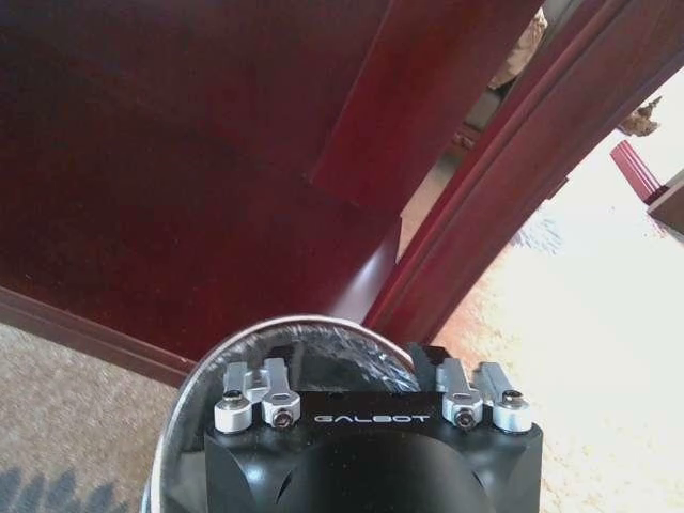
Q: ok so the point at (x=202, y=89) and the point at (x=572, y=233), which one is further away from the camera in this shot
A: point at (x=572, y=233)
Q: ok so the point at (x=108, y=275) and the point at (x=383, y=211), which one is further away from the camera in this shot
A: point at (x=383, y=211)
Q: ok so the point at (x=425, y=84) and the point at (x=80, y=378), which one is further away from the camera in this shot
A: point at (x=425, y=84)
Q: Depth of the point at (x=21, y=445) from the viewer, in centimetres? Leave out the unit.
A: 43.1
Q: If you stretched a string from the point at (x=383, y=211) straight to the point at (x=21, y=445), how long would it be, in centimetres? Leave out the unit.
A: 63.5
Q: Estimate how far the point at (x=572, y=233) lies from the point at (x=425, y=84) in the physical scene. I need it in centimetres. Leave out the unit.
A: 92.2
